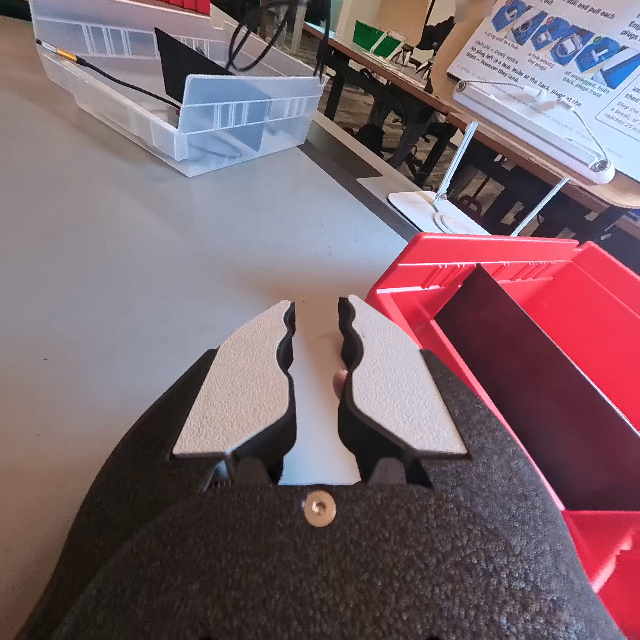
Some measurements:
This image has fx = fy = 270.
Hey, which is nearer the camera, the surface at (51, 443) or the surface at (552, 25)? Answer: the surface at (51, 443)
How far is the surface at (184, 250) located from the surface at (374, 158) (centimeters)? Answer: 48.8 cm
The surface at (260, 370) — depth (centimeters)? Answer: 8.6 cm
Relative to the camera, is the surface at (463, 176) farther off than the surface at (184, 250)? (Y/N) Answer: Y
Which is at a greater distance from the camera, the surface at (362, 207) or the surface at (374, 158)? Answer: the surface at (374, 158)
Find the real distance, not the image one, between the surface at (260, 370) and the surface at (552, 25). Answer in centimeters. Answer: 49.5 cm
